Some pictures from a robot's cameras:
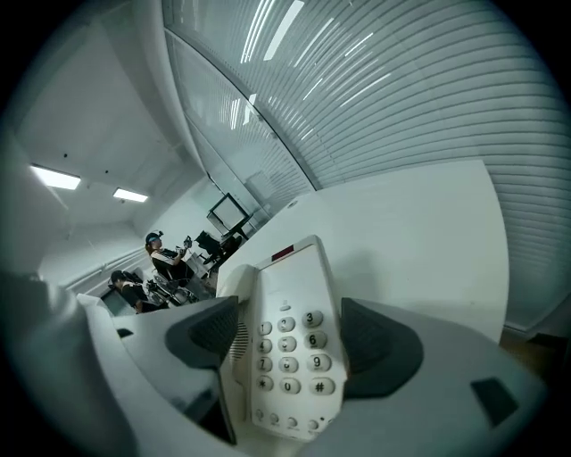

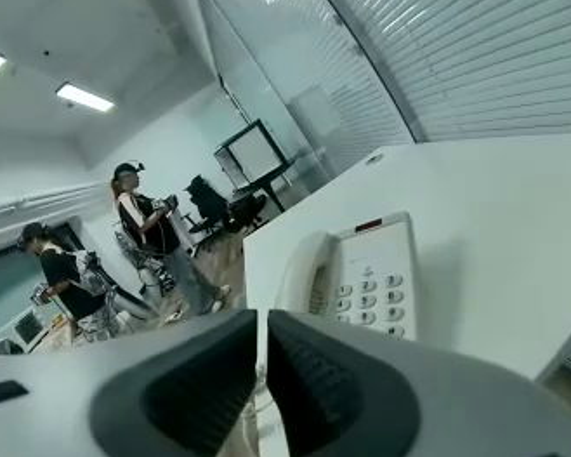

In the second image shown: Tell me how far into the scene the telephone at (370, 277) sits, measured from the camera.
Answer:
~0.30 metres
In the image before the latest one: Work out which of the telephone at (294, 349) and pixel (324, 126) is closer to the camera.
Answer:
the telephone at (294, 349)
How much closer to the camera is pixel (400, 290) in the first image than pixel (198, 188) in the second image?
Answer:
3.55 metres
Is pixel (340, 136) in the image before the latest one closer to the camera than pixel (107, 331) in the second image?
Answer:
yes
